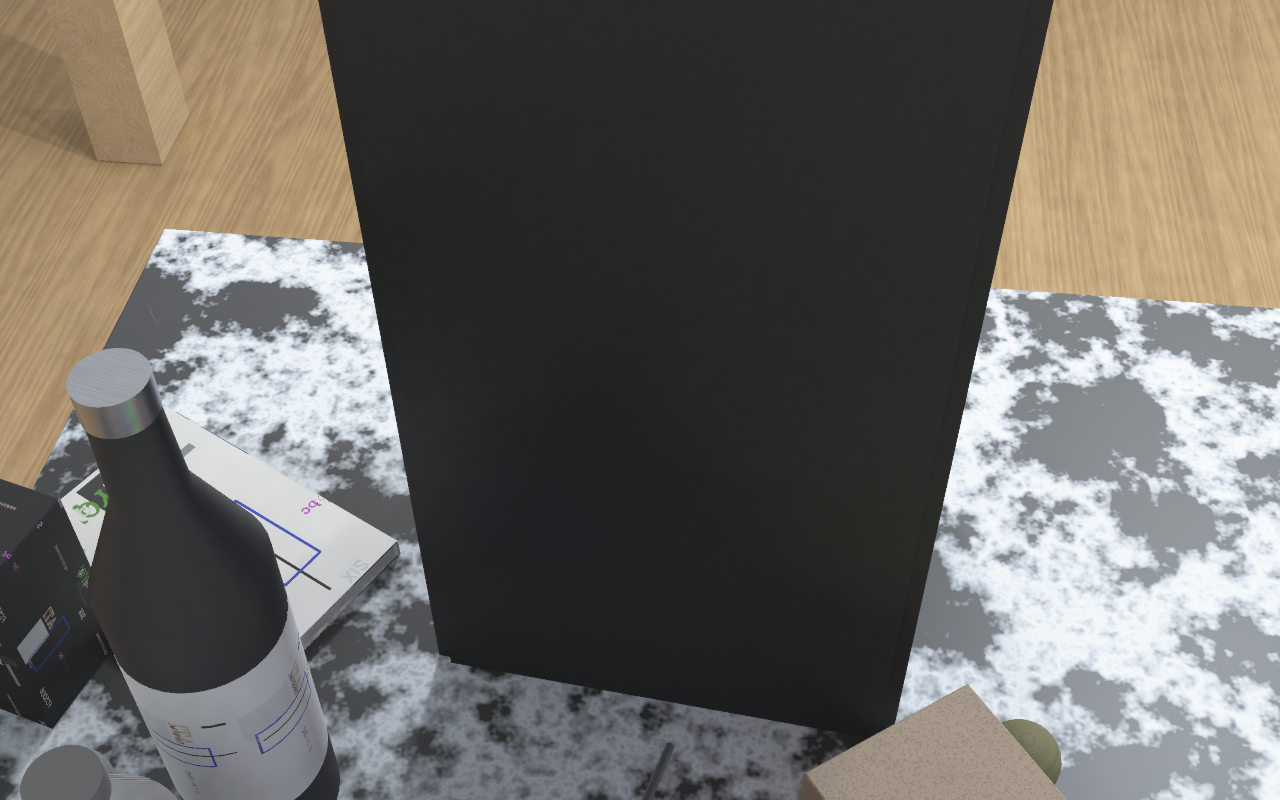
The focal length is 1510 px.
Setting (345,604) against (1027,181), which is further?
(1027,181)

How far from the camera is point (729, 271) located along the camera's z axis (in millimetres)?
572

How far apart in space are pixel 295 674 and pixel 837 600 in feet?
0.820

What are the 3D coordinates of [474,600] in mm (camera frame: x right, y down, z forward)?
(-84, 102, 770)

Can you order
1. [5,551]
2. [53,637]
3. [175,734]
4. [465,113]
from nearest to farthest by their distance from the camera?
[465,113]
[175,734]
[5,551]
[53,637]

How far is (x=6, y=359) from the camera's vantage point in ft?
6.825

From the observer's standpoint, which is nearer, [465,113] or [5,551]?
[465,113]

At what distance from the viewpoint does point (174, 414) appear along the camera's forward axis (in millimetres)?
928

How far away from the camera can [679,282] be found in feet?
1.907

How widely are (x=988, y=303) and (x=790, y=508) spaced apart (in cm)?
39.9

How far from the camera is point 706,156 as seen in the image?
0.535 meters

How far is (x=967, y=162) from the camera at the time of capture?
51.3 cm

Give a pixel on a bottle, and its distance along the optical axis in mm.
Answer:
[195,606], 602 mm

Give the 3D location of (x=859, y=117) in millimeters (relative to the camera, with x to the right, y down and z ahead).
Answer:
(74, -95, 509)

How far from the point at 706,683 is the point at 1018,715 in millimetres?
166

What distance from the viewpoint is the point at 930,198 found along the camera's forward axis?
20.77 inches

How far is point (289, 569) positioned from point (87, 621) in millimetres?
110

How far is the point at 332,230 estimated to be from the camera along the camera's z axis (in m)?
2.262
